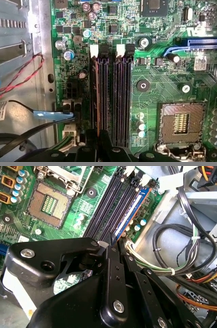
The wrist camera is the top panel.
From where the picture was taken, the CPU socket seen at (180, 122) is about 18.6 cm away.
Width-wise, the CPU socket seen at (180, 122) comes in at 4.1 cm.
